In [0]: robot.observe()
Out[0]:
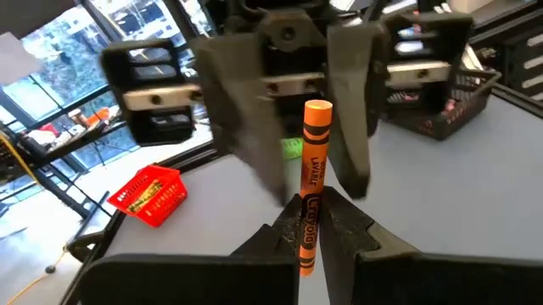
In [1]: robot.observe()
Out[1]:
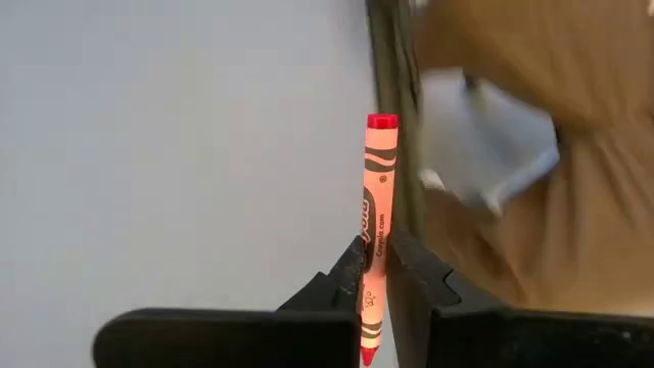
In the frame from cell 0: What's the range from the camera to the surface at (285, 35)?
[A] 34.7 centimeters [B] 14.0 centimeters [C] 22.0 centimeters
B
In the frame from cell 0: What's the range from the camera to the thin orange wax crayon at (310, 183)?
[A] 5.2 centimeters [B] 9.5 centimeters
B
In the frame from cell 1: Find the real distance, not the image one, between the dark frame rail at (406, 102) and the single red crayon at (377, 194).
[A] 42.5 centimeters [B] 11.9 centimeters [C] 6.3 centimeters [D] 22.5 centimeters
B
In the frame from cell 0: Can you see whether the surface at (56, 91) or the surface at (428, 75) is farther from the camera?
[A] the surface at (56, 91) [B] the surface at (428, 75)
A
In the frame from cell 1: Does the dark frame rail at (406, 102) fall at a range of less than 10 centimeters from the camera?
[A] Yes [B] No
B
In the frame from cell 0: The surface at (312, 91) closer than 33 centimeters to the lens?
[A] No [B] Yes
B
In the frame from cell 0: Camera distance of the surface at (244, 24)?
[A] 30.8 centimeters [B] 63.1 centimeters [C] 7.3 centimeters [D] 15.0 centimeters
D
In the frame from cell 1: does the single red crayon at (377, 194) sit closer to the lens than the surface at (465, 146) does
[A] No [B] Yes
B
